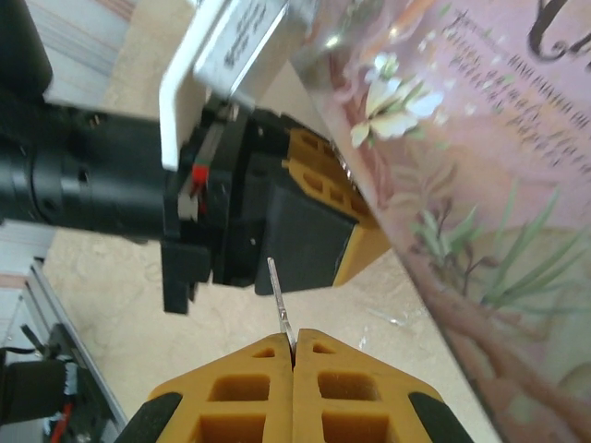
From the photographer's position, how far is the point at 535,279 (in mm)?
82

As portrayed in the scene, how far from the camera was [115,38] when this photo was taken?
646mm

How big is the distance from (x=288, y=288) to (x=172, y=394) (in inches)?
4.03

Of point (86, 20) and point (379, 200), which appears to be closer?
point (379, 200)

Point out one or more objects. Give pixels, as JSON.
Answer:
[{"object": "key", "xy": [280, 300]}]

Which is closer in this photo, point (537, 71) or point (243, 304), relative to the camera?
point (537, 71)

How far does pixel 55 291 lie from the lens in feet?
1.81

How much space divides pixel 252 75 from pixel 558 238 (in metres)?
0.10

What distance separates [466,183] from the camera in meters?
0.10

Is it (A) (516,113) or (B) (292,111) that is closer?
(A) (516,113)

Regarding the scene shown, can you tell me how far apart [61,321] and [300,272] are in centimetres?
49.9

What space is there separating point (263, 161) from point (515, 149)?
0.284 ft

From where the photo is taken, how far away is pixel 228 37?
11.1 cm

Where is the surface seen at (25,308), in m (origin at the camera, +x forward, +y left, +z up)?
(0.627, 0.466, -0.156)

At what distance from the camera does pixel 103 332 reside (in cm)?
42.2

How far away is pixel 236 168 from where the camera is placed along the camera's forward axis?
13.2 centimetres

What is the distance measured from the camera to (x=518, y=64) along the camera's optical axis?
106 mm

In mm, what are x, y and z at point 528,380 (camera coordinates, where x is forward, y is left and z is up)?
(76, -50, -34)
